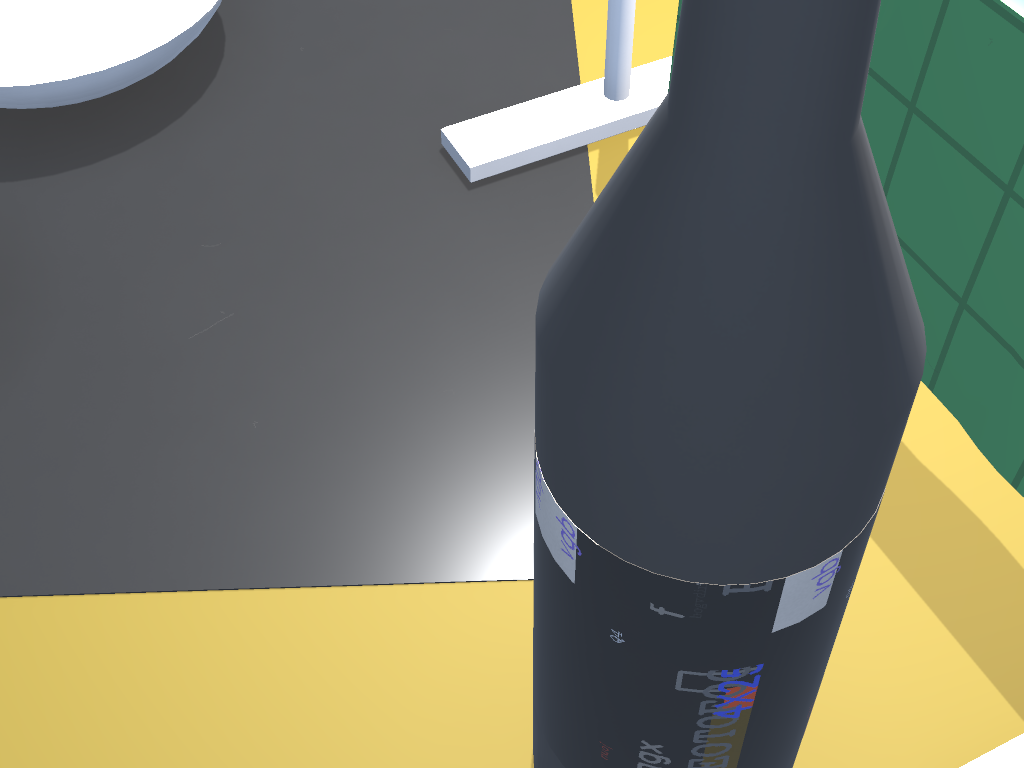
> the spot at pixel (231, 203) further from lens than the spot at pixel (879, 705)
Yes or no?
Yes
> Tell me if the spot at pixel (446, 119) is farther away than the spot at pixel (625, 569). Yes or no?
Yes
> Kindly provide the distance between the spot at pixel (730, 631) and the spot at pixel (879, 705). Answer in centimetres.
15.8
> Identify the one closer to the camera: the spot at pixel (905, 58) or the spot at pixel (730, 631).
spot at pixel (730, 631)
> Estimate the true distance between the spot at pixel (754, 585) and the spot at pixel (625, 569). Answer in centimetres.
2.6
> Report the depth value at the spot at pixel (754, 585). Answer in centimetres.
26.4
> What distance is there between the spot at pixel (231, 203) and the spot at pixel (446, 119) (centimetres)?
10.6
